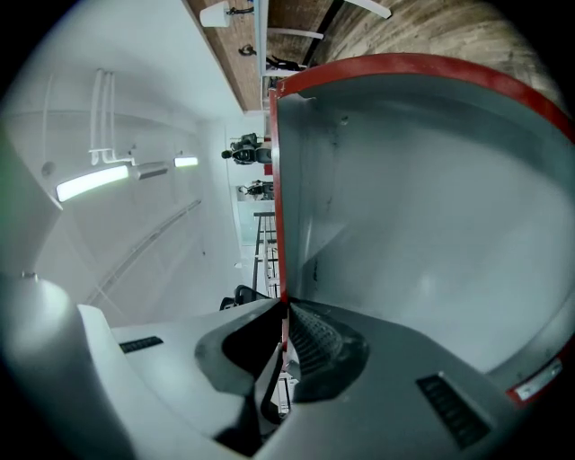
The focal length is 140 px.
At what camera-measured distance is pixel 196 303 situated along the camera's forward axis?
4.042 m

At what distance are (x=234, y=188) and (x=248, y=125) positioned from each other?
7.872 feet

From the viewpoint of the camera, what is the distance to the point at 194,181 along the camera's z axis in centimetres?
423.6

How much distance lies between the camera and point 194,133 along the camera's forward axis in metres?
3.423

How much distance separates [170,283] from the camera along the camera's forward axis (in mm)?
2913

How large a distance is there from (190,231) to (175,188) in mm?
1535

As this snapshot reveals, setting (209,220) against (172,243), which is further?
(209,220)

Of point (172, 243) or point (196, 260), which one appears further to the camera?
point (196, 260)

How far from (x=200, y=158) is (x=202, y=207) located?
188.4 cm

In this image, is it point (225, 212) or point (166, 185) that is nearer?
point (166, 185)

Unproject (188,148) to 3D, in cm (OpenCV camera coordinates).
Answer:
(-306.2, -265.4, 328.9)

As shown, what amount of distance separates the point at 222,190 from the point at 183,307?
14.155 feet

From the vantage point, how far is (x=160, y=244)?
2.667 meters

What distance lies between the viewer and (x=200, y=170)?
14.049 feet

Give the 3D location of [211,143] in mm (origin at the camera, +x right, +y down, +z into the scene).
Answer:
(-2629, -3182, 3914)

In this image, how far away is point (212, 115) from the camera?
10.388 feet

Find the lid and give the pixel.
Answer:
(423, 197)

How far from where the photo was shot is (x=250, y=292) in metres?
1.151
